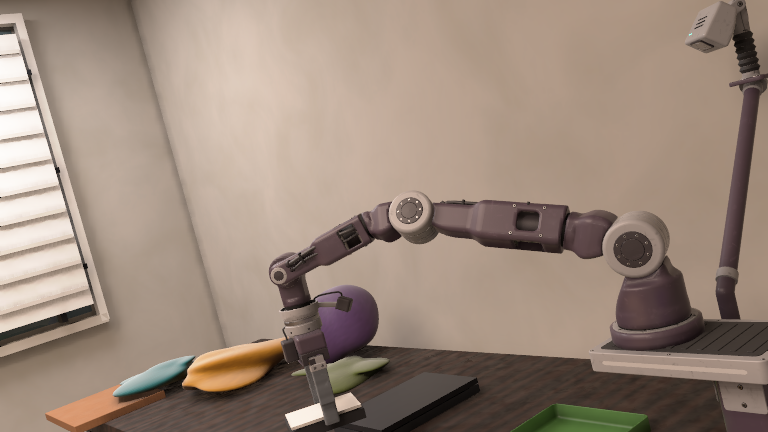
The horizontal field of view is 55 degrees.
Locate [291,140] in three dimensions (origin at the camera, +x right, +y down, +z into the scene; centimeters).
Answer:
(-35.1, -28.6, 277.0)

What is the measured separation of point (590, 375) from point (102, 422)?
4.784ft

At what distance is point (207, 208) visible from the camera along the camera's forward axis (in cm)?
346.4

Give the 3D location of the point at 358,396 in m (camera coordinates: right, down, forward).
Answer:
(-0.063, 0.447, 1.811)

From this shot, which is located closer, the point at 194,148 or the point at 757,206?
the point at 757,206

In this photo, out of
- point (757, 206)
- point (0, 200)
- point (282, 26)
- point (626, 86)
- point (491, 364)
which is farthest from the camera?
point (0, 200)

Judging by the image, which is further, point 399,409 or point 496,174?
point 496,174

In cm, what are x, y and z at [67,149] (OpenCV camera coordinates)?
(-143.3, -30.1, 331.0)

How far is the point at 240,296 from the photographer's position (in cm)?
342.3

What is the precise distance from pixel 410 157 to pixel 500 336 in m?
0.610

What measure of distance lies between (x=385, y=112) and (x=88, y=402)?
1.364 m

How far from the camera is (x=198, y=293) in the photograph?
11.871ft

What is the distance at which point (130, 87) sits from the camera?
11.535ft

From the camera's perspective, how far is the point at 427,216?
112.9cm

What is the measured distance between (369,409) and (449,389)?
0.589 feet

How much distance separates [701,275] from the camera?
163.1 cm

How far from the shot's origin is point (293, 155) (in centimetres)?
278.4

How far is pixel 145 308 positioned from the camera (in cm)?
345.1

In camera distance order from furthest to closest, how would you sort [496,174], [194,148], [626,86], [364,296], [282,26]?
[194,148], [282,26], [364,296], [496,174], [626,86]

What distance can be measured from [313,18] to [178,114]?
4.049 ft

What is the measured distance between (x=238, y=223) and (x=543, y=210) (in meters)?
2.360

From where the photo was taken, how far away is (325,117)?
2568mm

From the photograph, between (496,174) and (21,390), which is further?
(21,390)
